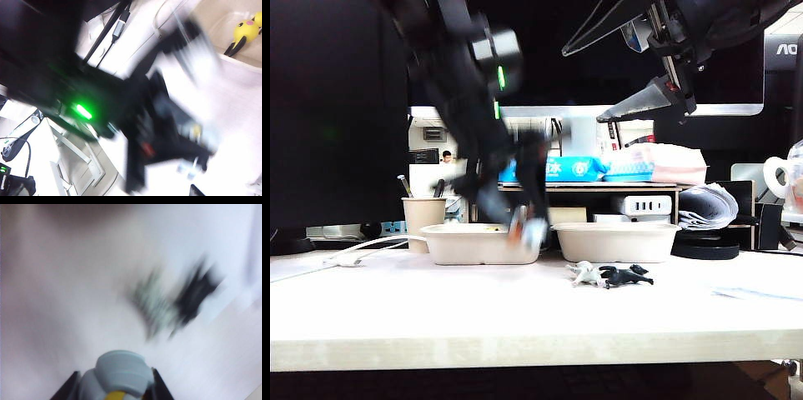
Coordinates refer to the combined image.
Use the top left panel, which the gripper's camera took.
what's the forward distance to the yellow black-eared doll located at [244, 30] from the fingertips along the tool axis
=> 237 millimeters.
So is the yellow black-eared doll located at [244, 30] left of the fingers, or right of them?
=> Right.
